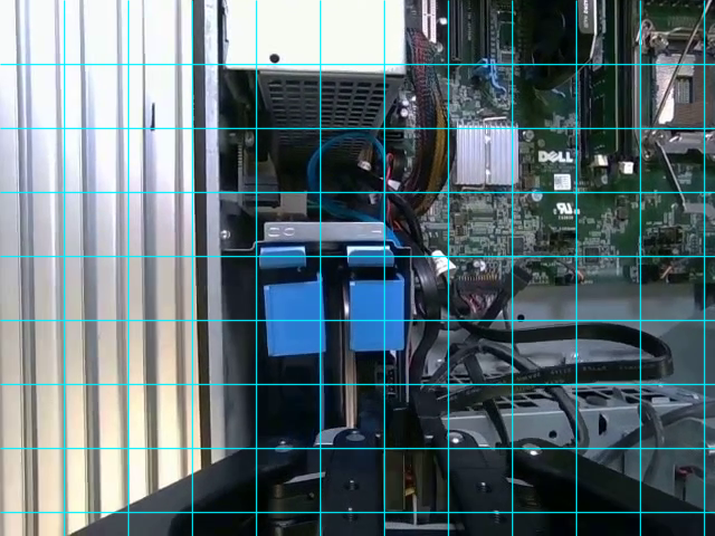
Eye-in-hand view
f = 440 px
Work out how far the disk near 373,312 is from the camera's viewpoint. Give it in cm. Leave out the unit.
16.2
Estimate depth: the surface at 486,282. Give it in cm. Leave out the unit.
30.4
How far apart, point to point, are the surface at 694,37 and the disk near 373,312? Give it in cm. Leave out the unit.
34.3
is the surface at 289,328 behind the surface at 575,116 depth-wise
Nope.
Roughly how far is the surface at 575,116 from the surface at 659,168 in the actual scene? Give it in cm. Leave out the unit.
7.4
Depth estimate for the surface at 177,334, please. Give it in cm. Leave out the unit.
30.6
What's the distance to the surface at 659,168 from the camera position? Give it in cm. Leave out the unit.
32.0
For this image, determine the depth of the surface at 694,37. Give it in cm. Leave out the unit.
32.0
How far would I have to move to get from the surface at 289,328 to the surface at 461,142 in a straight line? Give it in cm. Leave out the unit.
19.8
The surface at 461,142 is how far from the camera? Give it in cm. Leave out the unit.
29.6
